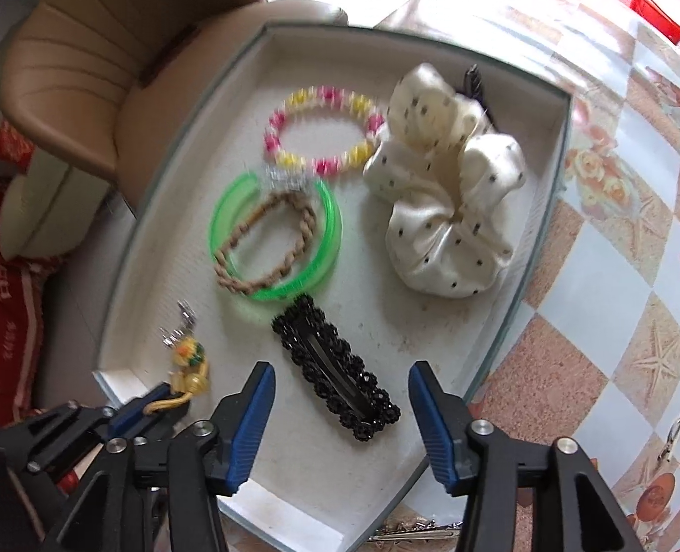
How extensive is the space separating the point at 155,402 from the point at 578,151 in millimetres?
293

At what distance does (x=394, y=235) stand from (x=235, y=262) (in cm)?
9.8

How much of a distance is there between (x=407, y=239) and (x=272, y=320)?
84 millimetres

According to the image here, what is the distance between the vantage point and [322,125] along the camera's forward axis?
17.2 centimetres

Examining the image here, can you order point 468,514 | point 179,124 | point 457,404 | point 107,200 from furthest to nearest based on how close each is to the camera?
point 107,200 → point 179,124 → point 457,404 → point 468,514

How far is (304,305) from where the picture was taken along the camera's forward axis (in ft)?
0.510

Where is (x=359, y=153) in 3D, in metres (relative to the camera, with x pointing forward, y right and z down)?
(0.156, 0.010, -0.066)

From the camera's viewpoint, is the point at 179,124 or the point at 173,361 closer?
the point at 173,361

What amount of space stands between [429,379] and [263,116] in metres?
0.190

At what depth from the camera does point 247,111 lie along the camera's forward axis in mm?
191

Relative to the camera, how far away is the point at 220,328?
6.80 inches

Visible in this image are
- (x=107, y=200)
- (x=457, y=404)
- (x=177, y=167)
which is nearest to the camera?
(x=457, y=404)

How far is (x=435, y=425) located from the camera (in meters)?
0.079

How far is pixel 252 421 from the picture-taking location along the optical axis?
0.083m

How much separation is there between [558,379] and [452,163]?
12.2 cm

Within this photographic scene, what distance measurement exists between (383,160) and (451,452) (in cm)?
11.8

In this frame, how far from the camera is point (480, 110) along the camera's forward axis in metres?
0.116

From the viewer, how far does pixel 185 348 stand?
6.62 inches

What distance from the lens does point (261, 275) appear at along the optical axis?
6.66 inches

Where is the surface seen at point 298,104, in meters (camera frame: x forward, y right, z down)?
(0.173, -0.027, -0.110)

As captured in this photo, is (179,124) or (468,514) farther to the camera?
(179,124)

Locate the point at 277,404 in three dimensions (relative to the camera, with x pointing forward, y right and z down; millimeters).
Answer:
(158, -35, 71)

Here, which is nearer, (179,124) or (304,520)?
(304,520)
